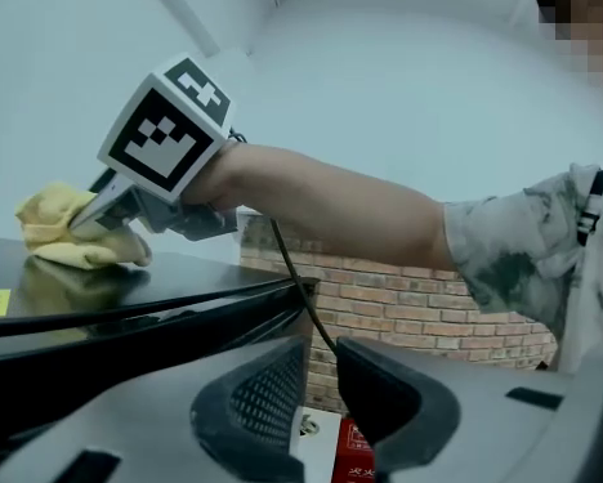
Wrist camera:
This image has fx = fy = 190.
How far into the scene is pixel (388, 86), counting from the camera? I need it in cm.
approximately 65.4 centimetres

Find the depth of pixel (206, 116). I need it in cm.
approximately 10.6 centimetres

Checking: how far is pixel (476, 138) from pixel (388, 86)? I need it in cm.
approximately 43.3 centimetres

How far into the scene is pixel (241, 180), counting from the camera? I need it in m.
approximately 0.167 metres

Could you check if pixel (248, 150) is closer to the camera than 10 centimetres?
no

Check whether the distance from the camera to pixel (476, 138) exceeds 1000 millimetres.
no

